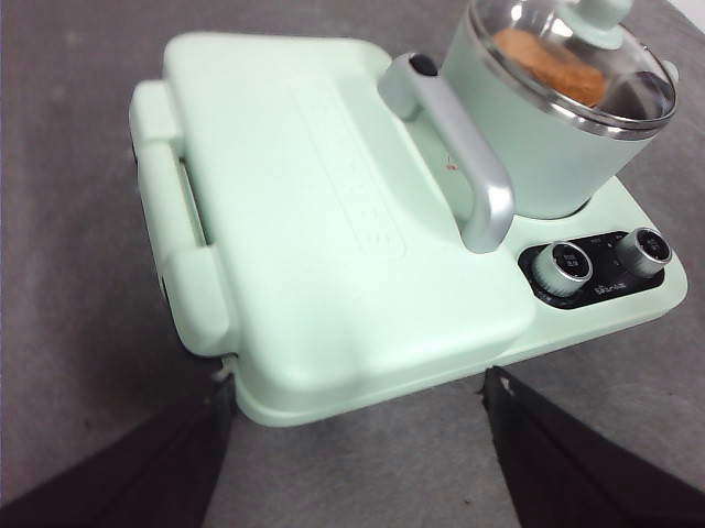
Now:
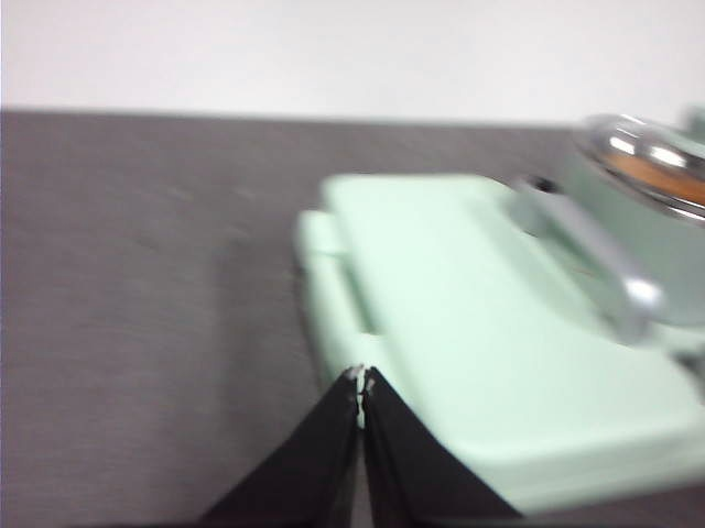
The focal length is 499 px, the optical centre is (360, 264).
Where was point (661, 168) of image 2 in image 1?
[549, 48]
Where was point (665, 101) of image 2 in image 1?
out of view
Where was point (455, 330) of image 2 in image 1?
[300, 241]
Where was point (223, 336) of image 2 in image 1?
[40, 230]
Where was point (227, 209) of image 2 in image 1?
[49, 60]
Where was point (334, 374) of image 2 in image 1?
[164, 286]
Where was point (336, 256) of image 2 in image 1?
[174, 144]
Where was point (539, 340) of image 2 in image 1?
[390, 251]
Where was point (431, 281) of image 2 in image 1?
[280, 179]
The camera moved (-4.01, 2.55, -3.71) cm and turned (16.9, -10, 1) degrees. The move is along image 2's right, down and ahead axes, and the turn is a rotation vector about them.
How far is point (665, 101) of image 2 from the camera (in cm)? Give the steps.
Match in image 1: out of view, so can't triangulate
Estimated depth: about 84.5 cm
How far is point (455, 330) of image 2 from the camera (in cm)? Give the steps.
Match in image 1: (300, 241)
Lens distortion: small
With the camera's turn undone = (300, 241) rotated by (-16.9, 10, -1) degrees = (388, 391)
Disparity in x = 388 - 455 = -67 px
Pixels from centre = 388 - 360 = 28 px
Depth = (focal length * move right - pixels from centre * move ahead) / disparity = (499 * (-4.01) - 28 * (-3.71)) / (-67) = (-2000.99 - (-103.88)) / (-67) = -1897.11 / (-67) = 28.3 cm
